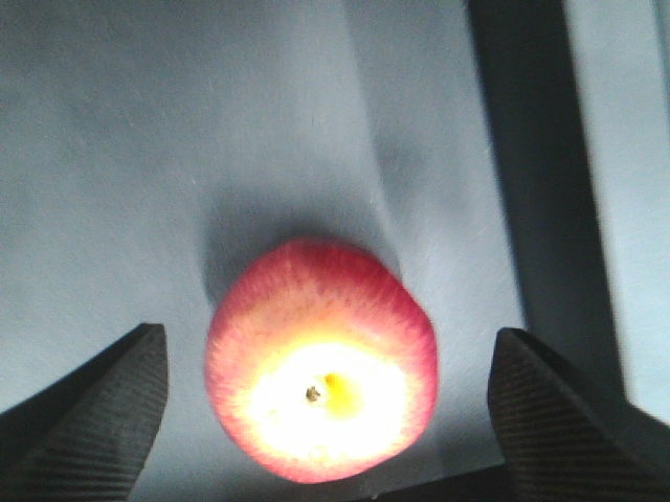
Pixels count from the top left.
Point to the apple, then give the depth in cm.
(x=321, y=361), 14.1 cm
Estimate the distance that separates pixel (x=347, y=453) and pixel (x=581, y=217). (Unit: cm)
10.6 cm
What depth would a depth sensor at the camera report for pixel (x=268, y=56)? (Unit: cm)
18.5 cm
